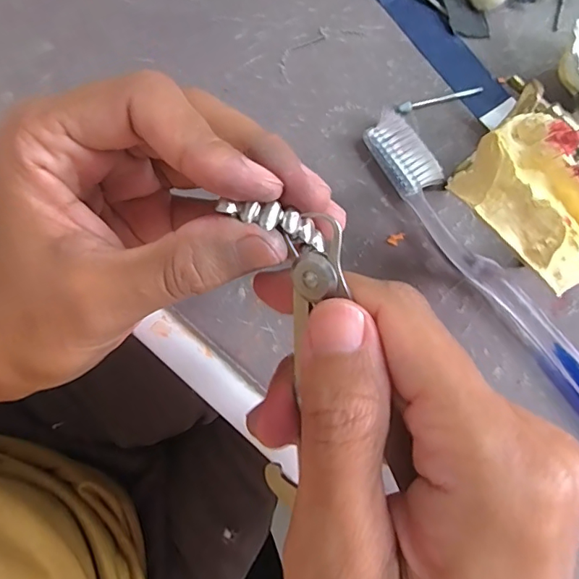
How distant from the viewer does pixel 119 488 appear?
1.326ft

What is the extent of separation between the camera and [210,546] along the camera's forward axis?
1.362ft

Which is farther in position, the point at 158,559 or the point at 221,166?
the point at 158,559

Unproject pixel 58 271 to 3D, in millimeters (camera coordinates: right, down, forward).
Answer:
(-65, -5, 131)

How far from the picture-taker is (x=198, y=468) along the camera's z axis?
0.429m

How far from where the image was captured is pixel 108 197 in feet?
0.515

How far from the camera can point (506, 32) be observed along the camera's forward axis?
0.779 ft

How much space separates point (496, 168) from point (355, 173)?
0.076 metres

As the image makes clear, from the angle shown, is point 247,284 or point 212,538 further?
point 212,538

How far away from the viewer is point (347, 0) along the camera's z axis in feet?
0.752

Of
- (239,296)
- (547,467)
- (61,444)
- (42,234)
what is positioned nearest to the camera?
(547,467)

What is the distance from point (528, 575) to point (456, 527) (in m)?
0.014

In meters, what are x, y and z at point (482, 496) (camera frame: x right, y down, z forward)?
(0.037, 0.040, 0.100)

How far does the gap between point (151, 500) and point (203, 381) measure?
270mm

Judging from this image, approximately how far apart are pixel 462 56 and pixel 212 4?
0.406 ft

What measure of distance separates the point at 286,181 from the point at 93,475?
1.181ft

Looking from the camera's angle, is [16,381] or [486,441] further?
[16,381]

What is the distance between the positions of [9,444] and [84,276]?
32.2 centimetres

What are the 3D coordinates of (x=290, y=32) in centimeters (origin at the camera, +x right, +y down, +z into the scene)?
(0.0, -12.4, 22.3)

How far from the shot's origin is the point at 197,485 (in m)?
0.424

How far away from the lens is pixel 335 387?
0.114 meters

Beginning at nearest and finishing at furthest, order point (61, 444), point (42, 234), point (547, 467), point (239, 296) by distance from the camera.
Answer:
point (547, 467)
point (42, 234)
point (239, 296)
point (61, 444)

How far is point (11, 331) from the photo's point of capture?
5.41 inches
